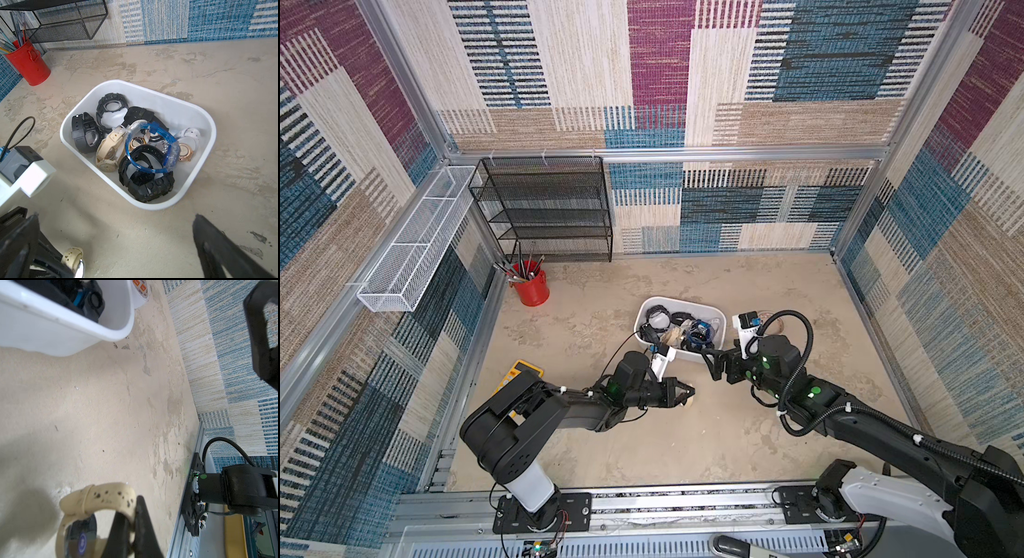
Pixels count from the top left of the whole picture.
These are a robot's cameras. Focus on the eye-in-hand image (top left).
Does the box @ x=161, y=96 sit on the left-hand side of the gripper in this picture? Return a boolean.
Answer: false
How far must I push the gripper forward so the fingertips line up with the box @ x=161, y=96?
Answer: approximately 0.21 meters
